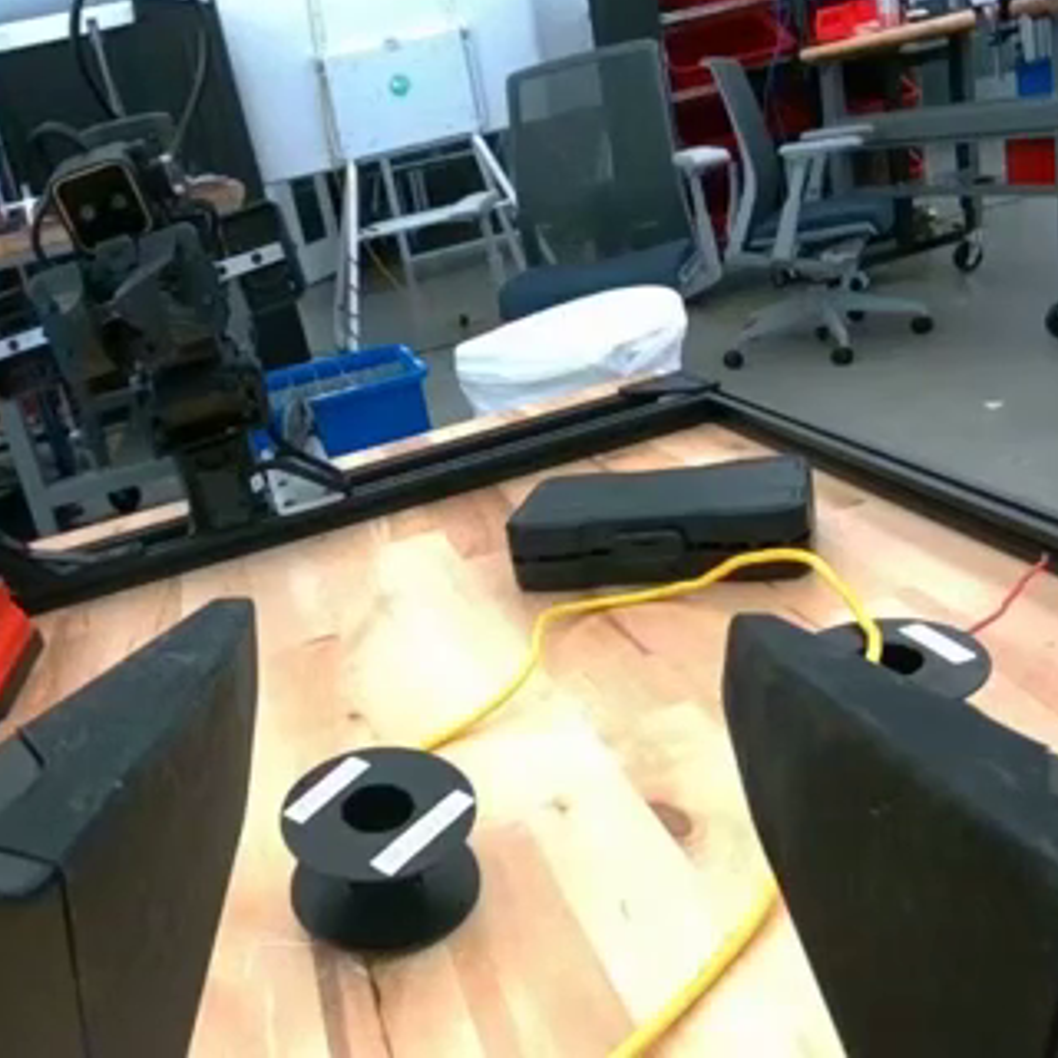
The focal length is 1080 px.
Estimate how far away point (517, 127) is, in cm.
308.6
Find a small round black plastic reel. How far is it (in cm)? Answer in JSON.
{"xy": [381, 805], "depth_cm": 37.9}
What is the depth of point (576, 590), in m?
0.582
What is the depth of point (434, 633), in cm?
57.6
